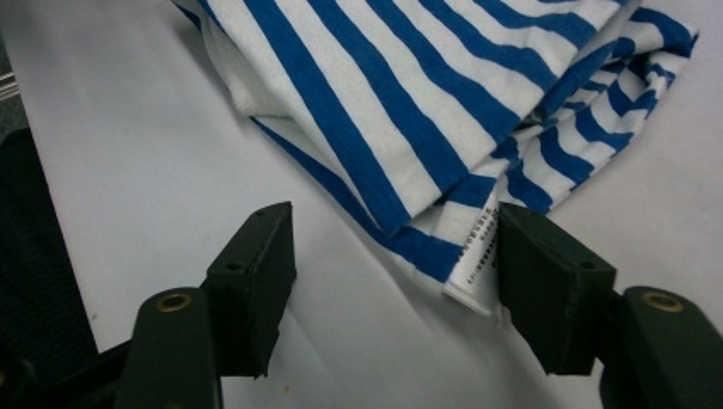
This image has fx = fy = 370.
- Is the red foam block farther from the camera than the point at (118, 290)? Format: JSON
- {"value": null}
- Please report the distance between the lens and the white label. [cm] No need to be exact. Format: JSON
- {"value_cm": 8}
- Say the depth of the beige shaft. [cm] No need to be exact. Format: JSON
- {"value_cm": null}
